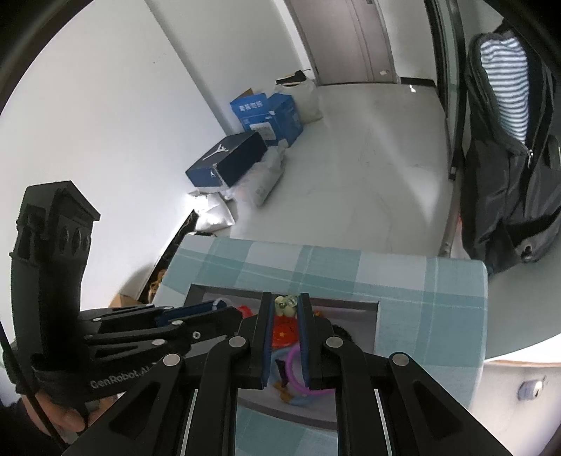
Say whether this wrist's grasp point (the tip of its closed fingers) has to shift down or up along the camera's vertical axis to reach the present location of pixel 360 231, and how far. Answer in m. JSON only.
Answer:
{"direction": "up", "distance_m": 0.080}

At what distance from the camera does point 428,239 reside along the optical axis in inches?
24.95

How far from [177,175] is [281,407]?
42.10 inches

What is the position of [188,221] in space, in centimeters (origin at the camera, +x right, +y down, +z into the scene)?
(-50.4, -11.2, 103.7)

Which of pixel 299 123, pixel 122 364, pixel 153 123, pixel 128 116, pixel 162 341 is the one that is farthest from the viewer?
pixel 299 123

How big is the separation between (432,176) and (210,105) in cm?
121.8

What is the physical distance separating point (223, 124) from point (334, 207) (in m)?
0.850

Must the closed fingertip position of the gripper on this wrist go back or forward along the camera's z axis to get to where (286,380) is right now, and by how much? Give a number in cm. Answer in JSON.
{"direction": "forward", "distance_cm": 3.1}

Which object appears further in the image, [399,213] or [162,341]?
[399,213]

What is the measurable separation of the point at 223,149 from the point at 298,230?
55.7cm

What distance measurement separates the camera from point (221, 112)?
1.082 m

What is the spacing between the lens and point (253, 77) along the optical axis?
119.3 cm

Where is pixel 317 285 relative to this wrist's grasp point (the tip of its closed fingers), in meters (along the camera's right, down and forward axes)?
(0.033, 0.009, 0.098)

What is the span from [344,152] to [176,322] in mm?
1122

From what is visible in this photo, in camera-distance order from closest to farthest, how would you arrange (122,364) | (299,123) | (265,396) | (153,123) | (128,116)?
(122,364), (265,396), (128,116), (153,123), (299,123)

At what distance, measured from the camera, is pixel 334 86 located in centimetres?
171.9

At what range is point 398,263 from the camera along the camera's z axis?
206 mm

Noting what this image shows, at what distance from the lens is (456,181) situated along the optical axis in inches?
25.23

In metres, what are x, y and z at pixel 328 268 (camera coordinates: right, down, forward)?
(0.046, 0.028, 0.234)

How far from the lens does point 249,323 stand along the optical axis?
9.4 centimetres

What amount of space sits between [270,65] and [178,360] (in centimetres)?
191.8

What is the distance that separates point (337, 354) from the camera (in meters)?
0.072

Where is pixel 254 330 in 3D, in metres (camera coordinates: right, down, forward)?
(-0.014, 0.038, 0.087)

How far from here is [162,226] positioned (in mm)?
933

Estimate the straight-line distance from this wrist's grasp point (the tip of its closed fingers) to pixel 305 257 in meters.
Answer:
0.126

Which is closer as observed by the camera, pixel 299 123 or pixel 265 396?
pixel 265 396

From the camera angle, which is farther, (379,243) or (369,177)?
(369,177)
